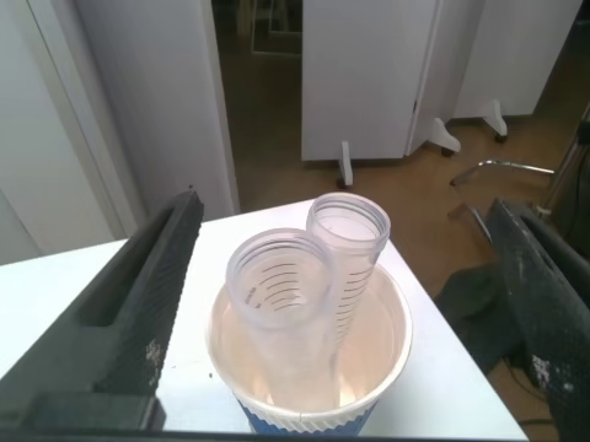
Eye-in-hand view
Which has the lower depth value, the spot at pixel x=180, y=183 or the spot at pixel x=449, y=138? Reply in plain English.
Comparing how far the spot at pixel x=180, y=183 and the spot at pixel x=449, y=138 are from the camera, the nearer is the spot at pixel x=180, y=183.
How far is the spot at pixel x=69, y=95 from where the picture was taken? Reply in plain English.
In this image, the depth of the spot at pixel x=69, y=95 is roughly 0.713 m.
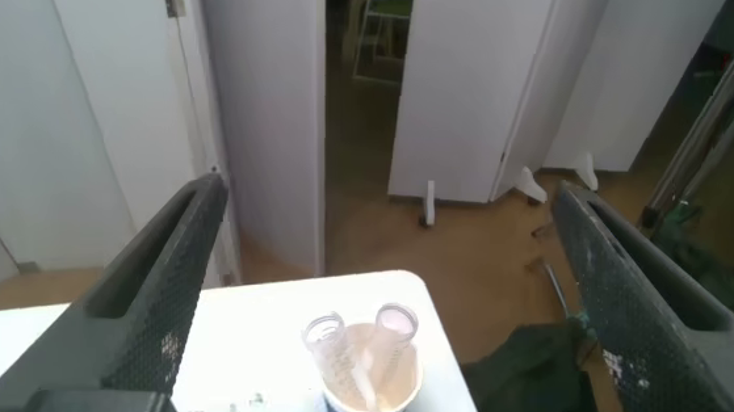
Which has the lower depth value, the spot at pixel x=180, y=144 or the spot at pixel x=336, y=80? Reply in plain English.
Comparing how far the spot at pixel x=180, y=144 and the spot at pixel x=336, y=80 are from the camera, the nearer is the spot at pixel x=180, y=144.
How far is the spot at pixel x=180, y=374 from where the picture was taken? Reply in plain English.
In this image, the depth of the spot at pixel x=180, y=374 is roughly 0.384 m.
